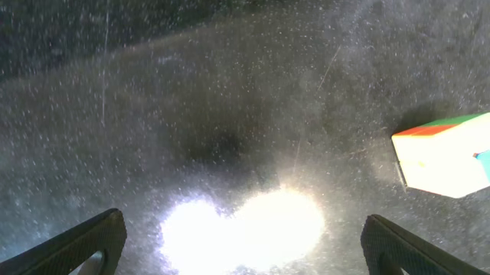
* **the cube at (448, 156) L/R:** Right
* **viewer distance to the cube at (448, 156):** 18.3 cm
